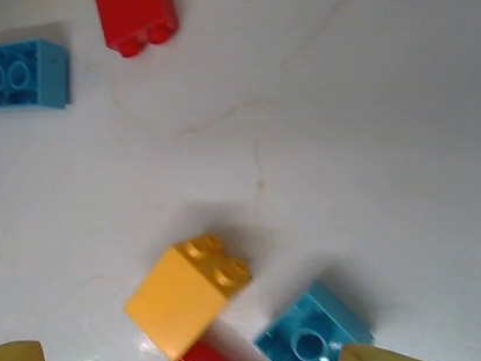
(1) To make the small blue brick at x=313, y=339 bump the orange-yellow brick at x=185, y=295 by a sideways shove, should the shove go rightward or leftward, as the camera sees it?
Solution: leftward
(2) From the camera's viewpoint, should the orange-yellow brick at x=185, y=295 be moved left or right to close the sideways gap to the small blue brick at x=313, y=339?
Solution: right
